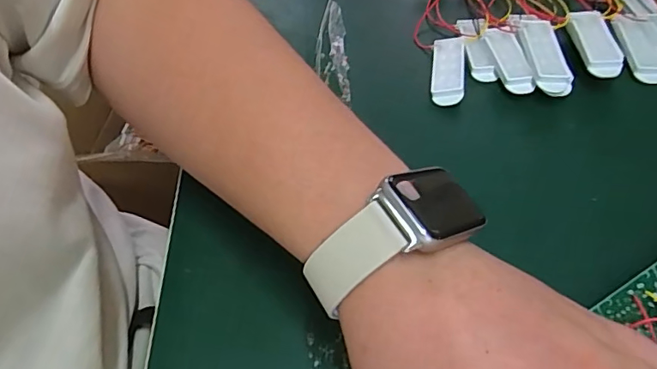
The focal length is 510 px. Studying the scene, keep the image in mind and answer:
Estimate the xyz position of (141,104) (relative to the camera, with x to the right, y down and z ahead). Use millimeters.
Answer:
(-91, -39, 246)

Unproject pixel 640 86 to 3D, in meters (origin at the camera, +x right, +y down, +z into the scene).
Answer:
(0.198, -0.062, 0.321)

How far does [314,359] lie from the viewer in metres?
0.23

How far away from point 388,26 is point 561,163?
190mm

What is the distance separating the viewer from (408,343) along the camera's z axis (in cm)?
16.2

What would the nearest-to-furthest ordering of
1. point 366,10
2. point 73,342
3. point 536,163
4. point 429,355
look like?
1. point 429,355
2. point 73,342
3. point 536,163
4. point 366,10

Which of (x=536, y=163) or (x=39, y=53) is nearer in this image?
(x=39, y=53)

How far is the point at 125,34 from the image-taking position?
0.753ft

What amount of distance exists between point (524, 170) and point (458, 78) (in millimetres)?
74

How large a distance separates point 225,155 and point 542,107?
8.06 inches

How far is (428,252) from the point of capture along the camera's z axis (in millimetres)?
179

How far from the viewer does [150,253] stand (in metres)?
0.36

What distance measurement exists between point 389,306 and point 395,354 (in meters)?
0.01

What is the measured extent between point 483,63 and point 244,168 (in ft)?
0.66

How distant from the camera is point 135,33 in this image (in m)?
0.23

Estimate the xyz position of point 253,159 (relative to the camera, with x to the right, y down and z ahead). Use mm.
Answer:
(-30, -10, 201)

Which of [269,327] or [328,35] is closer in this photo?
[269,327]

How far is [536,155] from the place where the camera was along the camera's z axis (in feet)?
0.95

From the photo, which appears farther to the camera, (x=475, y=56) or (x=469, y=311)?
(x=475, y=56)

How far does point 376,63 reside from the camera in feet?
1.36

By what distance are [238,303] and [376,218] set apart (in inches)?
4.09

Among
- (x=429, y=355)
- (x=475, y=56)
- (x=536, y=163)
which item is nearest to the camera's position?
(x=429, y=355)

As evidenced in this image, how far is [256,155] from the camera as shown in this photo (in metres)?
0.20
